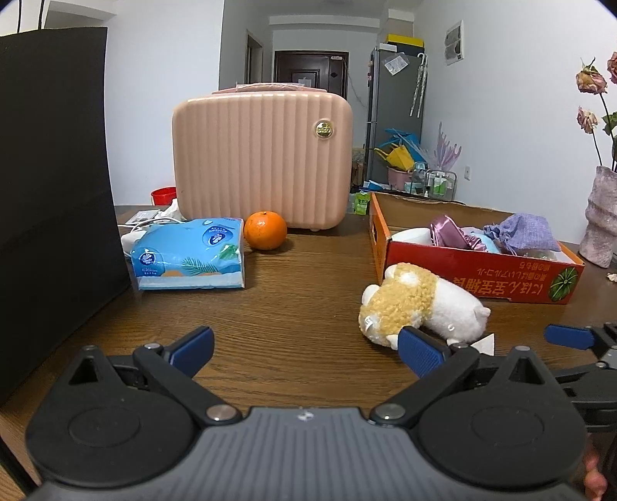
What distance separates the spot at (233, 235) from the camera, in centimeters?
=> 33.8 centimeters
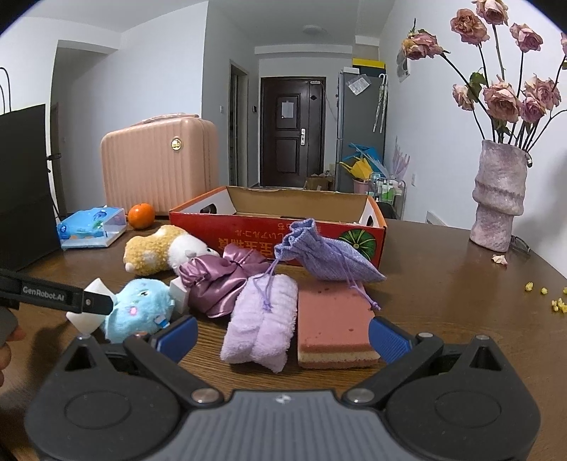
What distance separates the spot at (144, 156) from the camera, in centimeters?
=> 52.4 centimeters
